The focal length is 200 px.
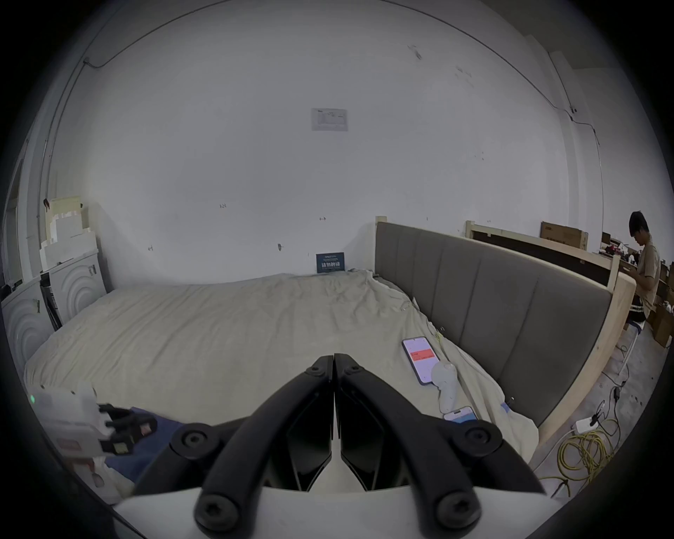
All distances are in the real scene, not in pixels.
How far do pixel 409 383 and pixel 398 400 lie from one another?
1.425 feet

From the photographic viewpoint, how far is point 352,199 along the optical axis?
3.852ft

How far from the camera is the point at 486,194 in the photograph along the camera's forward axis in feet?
4.363

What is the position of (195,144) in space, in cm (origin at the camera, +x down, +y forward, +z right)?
(-79.0, 87.9, -88.9)

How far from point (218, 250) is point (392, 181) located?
47.07 inches

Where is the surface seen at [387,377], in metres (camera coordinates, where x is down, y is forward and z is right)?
(0.260, 0.429, 0.121)

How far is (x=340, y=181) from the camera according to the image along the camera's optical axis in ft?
3.702

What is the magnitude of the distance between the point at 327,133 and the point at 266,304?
1.027 m

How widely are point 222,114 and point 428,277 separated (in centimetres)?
144.0

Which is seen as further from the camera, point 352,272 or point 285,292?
point 352,272

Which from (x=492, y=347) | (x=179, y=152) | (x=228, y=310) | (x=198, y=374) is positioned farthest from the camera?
(x=179, y=152)

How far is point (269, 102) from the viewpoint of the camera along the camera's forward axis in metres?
0.894

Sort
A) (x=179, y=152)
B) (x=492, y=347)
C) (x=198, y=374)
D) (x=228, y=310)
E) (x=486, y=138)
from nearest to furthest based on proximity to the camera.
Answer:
(x=492, y=347) → (x=198, y=374) → (x=228, y=310) → (x=179, y=152) → (x=486, y=138)

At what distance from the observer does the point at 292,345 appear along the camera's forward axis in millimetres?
562

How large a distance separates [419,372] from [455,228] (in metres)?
1.317

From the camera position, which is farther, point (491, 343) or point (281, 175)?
point (281, 175)

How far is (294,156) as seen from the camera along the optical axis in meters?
1.038

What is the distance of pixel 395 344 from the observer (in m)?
0.538

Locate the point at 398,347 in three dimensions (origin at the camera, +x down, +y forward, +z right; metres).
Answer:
(0.220, 0.524, 0.173)

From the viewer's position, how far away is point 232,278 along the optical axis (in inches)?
46.23

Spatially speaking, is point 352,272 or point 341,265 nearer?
point 352,272

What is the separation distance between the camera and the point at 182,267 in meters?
1.084

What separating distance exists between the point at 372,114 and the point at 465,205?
97.8 centimetres
